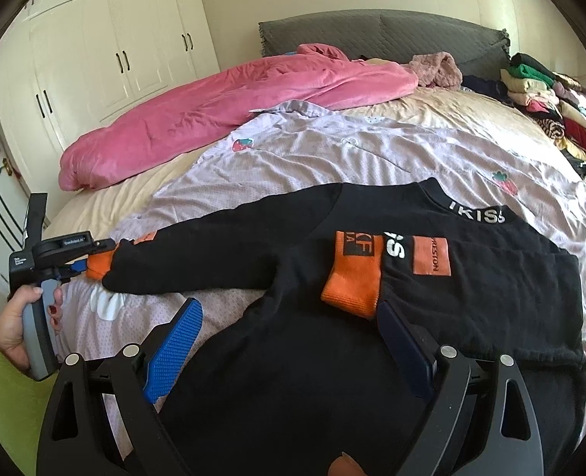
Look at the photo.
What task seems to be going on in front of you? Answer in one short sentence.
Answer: A long-sleeved top is being spread out or folded on a bed.
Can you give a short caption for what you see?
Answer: Handling clothes on a bed with grippers
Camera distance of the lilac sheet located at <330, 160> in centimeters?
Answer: 38.8
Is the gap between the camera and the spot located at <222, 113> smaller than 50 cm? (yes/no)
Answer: No
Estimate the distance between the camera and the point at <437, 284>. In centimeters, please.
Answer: 19.4
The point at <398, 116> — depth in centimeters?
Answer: 61.1
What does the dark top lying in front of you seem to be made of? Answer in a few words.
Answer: Soft fabric
